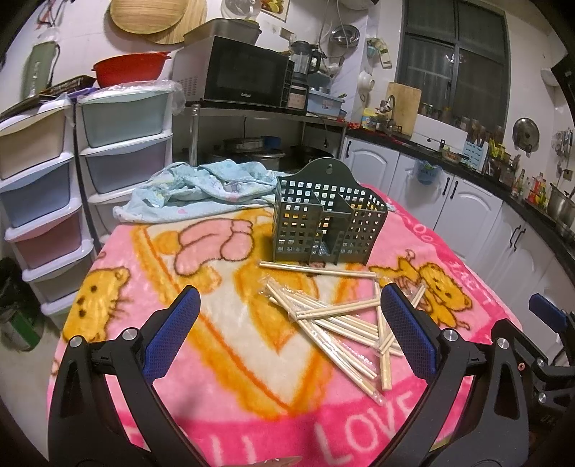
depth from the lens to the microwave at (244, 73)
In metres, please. 0.691
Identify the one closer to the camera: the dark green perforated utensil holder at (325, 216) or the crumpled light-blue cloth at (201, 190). dark green perforated utensil holder
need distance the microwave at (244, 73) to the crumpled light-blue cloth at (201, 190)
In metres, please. 0.551
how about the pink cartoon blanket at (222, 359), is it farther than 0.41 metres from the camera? nope
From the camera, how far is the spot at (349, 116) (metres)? 1.663
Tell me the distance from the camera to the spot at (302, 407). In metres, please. 0.164
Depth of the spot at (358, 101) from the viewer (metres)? 1.661
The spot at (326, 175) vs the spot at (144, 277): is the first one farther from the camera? yep
